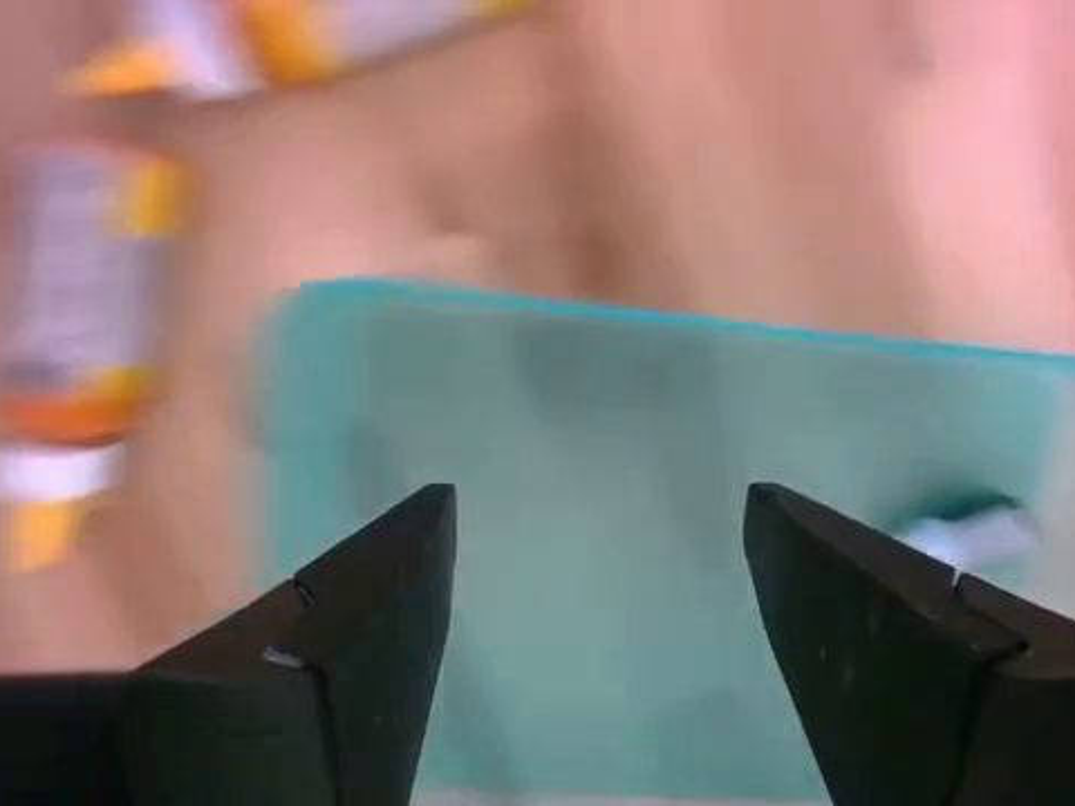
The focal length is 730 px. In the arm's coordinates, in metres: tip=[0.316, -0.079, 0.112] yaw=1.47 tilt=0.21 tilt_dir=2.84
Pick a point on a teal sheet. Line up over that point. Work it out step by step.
Teal sheet: pixel (599, 417)
Spot straight below the gripper: (563, 400)
Gap right in the picture ≈ 0.012 m
Gap up in the picture ≈ -0.006 m
Picture right, in the arm's axes = (cos(yaw), sin(yaw)) = (cos(1.47), sin(1.47)) = (0.101, 0.995)
Picture up, in the arm's axes = (-sin(yaw), cos(yaw)) = (-0.995, 0.101)
Move = gap right × picture right + gap up × picture up = 0.012 × (0.101, 0.995) + (-0.006) × (-0.995, 0.101) = (0.007, 0.011) m
Goal = tip + move = (0.316, -0.079) + (0.007, 0.011) = (0.323, -0.068) m
Distance to move = √(0.007² + 0.011²) = 0.013 m
Already lined up (within 0.02 m)? 0.013 < 0.02, so yes
